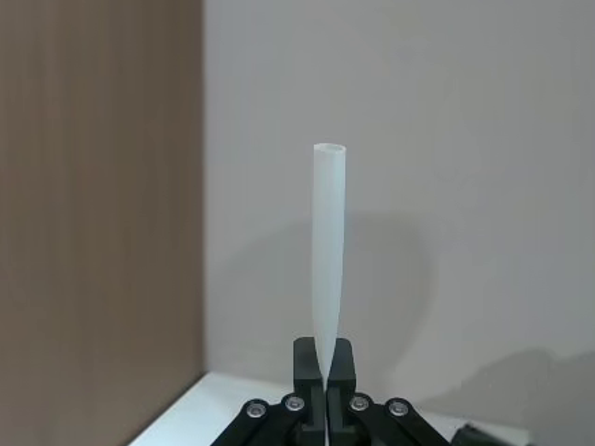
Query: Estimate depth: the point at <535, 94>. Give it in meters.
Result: about 0.630 meters
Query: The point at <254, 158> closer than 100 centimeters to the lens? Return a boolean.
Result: true
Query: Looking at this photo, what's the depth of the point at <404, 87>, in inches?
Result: about 25.6 inches
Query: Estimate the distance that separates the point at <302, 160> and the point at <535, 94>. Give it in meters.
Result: about 0.288 meters
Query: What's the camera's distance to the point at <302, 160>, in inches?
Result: about 26.8 inches
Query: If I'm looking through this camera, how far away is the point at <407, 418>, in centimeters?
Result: about 14.9 centimeters
